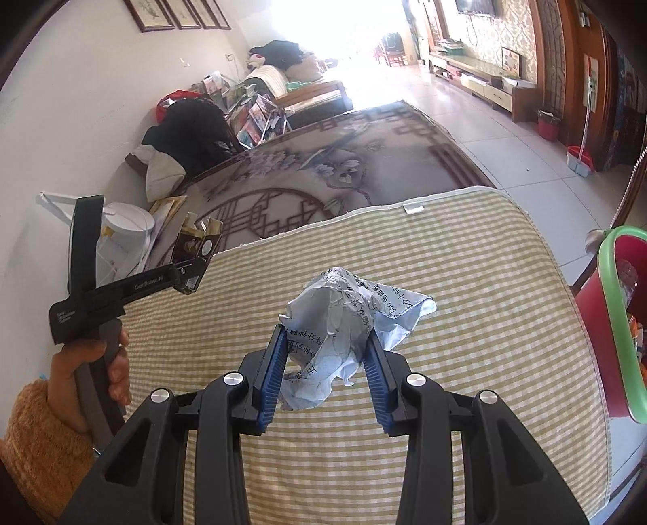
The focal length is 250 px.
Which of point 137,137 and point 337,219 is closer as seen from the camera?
point 337,219

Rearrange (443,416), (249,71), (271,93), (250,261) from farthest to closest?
(249,71), (271,93), (250,261), (443,416)

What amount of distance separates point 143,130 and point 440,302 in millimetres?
1137

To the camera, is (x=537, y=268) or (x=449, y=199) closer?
(x=537, y=268)

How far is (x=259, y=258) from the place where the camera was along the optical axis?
34.6 centimetres

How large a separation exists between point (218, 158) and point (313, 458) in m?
0.888

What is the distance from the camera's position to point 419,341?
21.3 cm

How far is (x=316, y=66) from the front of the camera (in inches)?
91.67

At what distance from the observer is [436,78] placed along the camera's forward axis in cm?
243.8

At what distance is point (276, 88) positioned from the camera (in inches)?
66.93

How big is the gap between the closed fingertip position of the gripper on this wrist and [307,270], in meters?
0.180

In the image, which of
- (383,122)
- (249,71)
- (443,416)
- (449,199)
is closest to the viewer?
(443,416)

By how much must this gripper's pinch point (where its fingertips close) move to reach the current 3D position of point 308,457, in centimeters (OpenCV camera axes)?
(-1.5, 13.5, 5.4)

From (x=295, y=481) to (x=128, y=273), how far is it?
2.000ft

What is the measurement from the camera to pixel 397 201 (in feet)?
1.044

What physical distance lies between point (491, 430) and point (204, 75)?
1.989 m

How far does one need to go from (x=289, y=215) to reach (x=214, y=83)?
146.1 centimetres

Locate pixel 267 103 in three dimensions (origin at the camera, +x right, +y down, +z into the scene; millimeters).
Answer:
(-409, -1219, 1467)

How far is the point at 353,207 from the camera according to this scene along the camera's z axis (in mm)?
341

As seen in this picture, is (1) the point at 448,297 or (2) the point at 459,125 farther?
(2) the point at 459,125

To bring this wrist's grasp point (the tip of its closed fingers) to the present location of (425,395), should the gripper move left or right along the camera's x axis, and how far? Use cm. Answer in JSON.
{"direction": "right", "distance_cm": 3.0}

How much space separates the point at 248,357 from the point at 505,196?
35.2 centimetres

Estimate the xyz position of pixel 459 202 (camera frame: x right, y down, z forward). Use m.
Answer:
(0.178, -0.092, 0.281)

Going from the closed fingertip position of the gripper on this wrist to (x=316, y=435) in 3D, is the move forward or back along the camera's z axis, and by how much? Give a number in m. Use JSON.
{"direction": "forward", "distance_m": 0.065}

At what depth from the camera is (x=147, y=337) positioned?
346 mm

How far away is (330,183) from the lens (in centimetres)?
39.0

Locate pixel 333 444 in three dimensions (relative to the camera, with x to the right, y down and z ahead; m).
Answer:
(0.009, 0.154, 0.185)
